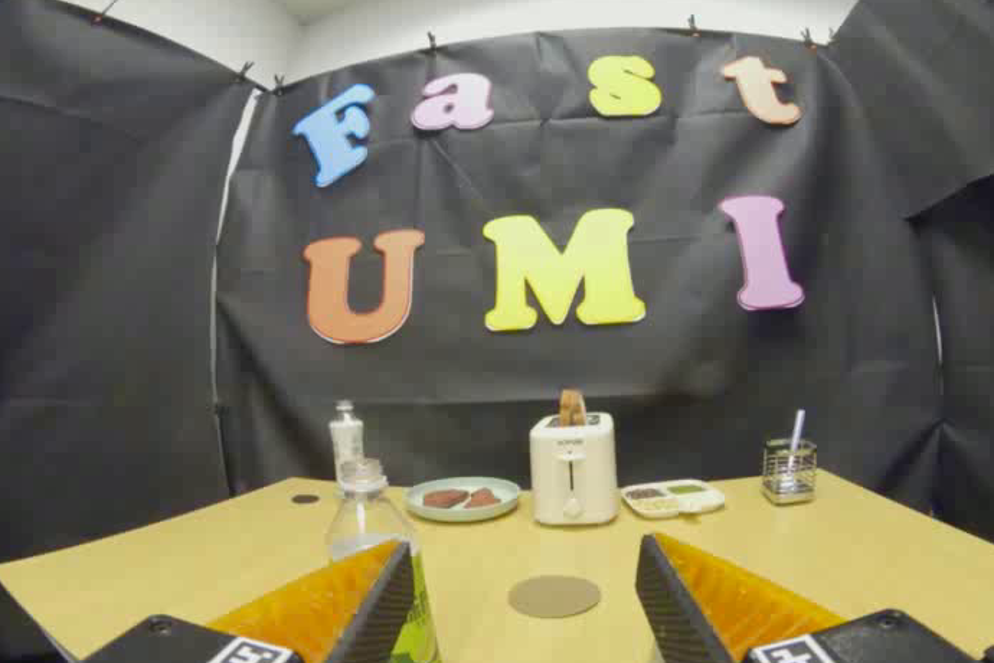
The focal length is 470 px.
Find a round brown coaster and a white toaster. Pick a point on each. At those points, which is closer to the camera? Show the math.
Round brown coaster: at (555, 595), depth ~ 41.2 cm
White toaster: at (574, 467), depth ~ 63.8 cm
Comparison: 41.2 < 63.8
Answer: round brown coaster
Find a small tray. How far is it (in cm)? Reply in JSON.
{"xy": [673, 497], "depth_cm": 68.2}
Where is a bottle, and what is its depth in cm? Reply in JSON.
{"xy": [418, 653], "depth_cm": 23.3}
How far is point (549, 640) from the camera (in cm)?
32.5
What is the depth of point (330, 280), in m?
1.03
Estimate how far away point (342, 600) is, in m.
0.10
